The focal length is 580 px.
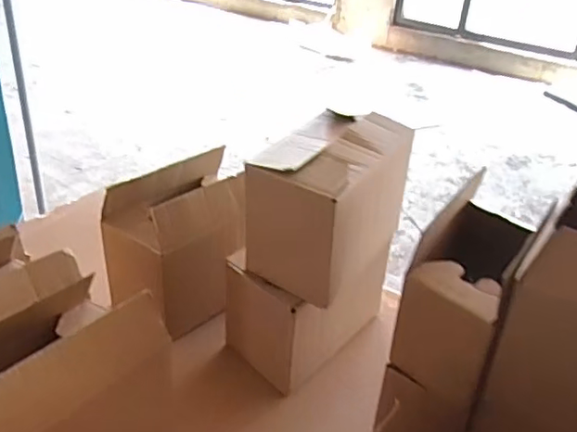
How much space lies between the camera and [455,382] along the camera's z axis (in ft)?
2.01

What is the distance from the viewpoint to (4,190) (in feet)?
4.34

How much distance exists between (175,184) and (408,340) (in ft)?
1.48

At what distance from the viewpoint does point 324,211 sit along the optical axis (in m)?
0.65

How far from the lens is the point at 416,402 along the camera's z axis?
653 mm

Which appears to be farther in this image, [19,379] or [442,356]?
[442,356]

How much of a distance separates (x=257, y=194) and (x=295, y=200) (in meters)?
0.06

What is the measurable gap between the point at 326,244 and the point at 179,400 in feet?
0.92

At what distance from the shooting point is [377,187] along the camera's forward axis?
0.73 m

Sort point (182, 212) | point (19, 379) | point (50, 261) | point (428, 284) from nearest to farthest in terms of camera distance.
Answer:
point (19, 379) < point (428, 284) < point (50, 261) < point (182, 212)

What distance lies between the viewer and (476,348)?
0.58m

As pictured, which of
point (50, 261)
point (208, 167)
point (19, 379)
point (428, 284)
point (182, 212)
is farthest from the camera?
point (208, 167)

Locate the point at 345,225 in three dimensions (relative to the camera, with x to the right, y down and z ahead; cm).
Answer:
(6.6, 1.1, 67.1)

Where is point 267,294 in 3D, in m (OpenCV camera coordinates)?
(-0.027, 0.100, 0.744)

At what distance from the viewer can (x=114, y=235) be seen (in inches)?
34.27

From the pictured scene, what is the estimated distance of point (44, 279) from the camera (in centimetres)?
66.1

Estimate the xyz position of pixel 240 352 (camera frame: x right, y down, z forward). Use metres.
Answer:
(-0.069, 0.197, 0.838)

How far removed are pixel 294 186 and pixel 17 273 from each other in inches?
12.60

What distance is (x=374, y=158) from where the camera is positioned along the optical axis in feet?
2.33

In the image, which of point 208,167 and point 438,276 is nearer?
point 438,276

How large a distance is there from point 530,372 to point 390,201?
0.984ft

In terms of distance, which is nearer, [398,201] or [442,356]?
[442,356]

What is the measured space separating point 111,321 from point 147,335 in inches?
2.00
